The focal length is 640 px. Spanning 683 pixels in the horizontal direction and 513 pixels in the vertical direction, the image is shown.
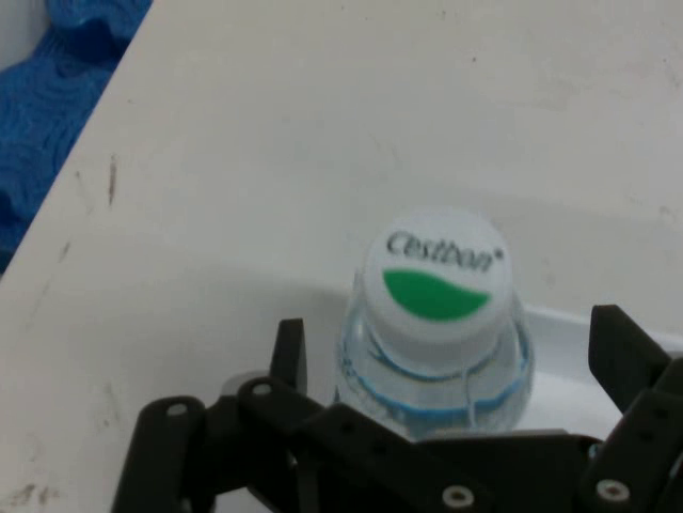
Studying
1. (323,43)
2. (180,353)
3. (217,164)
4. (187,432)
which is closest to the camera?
(187,432)

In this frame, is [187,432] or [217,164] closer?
[187,432]

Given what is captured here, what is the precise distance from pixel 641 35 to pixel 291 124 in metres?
0.214

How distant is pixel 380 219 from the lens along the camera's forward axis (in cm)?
34.8

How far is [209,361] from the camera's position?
32.3 cm

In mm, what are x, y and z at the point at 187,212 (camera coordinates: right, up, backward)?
(-86, 24, -358)

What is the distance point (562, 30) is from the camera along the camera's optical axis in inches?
15.42

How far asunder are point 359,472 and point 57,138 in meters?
0.400

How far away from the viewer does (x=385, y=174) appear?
0.360 meters

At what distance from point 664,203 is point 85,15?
1.323ft

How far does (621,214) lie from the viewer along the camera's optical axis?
0.339m

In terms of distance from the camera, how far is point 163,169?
0.371 m

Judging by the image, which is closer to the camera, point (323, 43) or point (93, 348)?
point (93, 348)

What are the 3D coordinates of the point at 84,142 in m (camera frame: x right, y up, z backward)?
(-0.151, 0.066, -0.382)

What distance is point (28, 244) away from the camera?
35.8cm

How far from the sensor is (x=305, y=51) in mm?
400

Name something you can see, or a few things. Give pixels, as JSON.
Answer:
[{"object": "cap", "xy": [431, 279]}]

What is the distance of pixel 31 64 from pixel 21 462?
28.8cm
